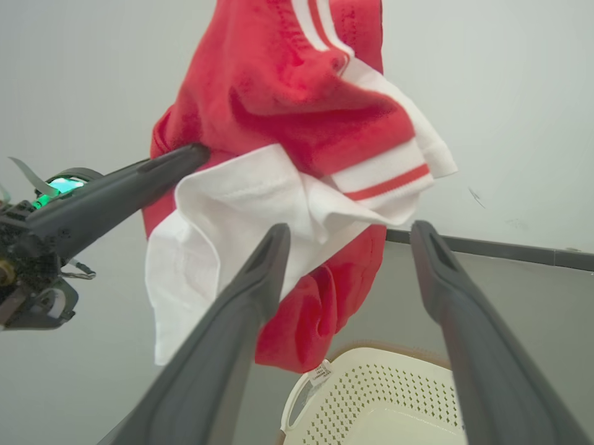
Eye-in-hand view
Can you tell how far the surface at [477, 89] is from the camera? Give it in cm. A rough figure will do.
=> about 61 cm
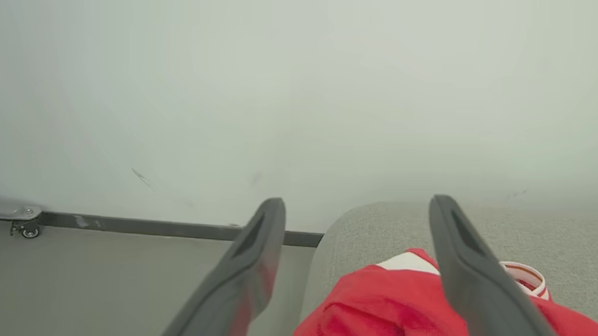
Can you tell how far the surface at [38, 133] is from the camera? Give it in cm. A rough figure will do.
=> about 88 cm
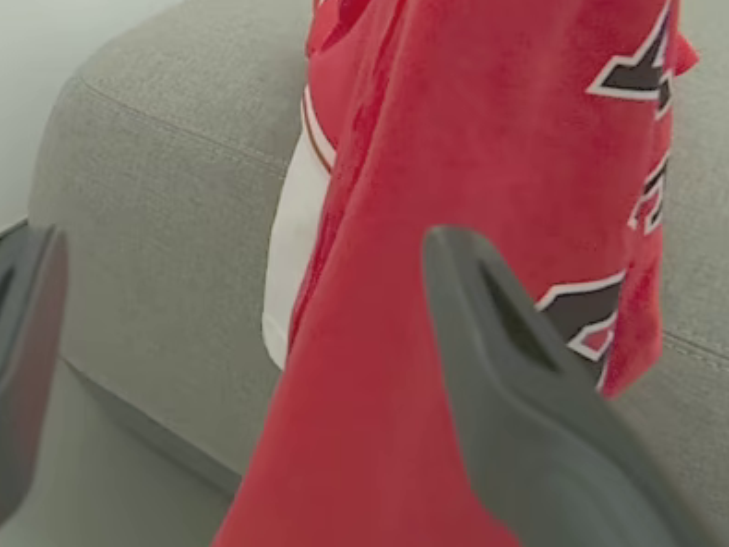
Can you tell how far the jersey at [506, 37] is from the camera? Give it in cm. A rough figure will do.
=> about 21 cm
